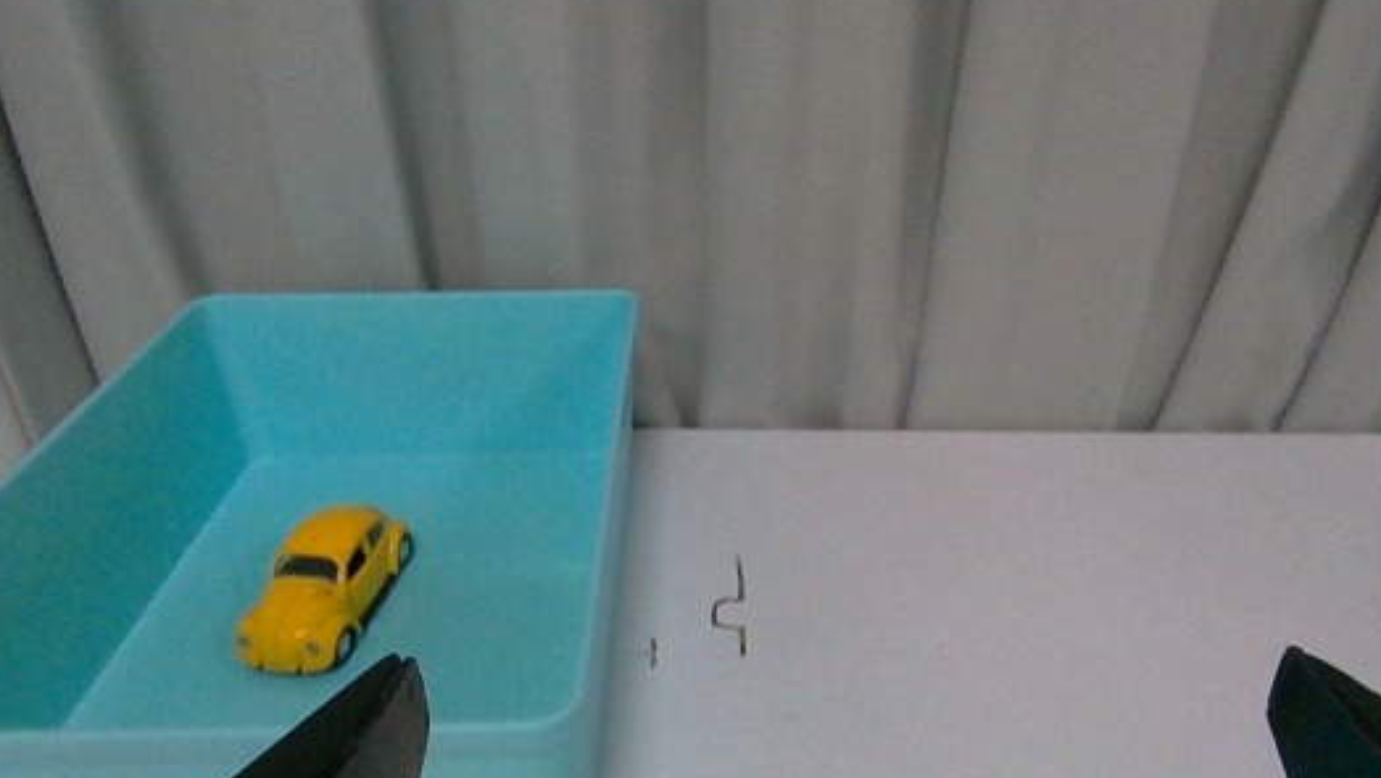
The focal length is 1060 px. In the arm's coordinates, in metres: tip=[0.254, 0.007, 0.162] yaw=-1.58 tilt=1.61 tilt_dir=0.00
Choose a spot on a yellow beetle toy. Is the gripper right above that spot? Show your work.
Yellow beetle toy: pixel (325, 586)
Spot straight below the gripper: below the image
Gap right in the image ≈ -0.181 m
Gap up in the image ≈ 0.285 m
Image right, in the arm's axes = (cos(yaw), sin(yaw)) = (cos(-1.58), sin(-1.58)) = (-0.009, -1.000)
Image up, in the arm's axes = (-sin(yaw), cos(yaw)) = (1.000, -0.009)
Move = gap right · image right + gap up · image up = -0.181 · (-0.009, -1.000) + 0.285 · (1.000, -0.009) = (0.287, 0.178) m
Goal = tip + move = (0.254, 0.007) + (0.287, 0.178) = (0.541, 0.185) m
Length of the move = √(0.287² + 0.178²) = 0.338 m
Lined up (within 0.02 m)? 0.338 ≥ 0.02, so no
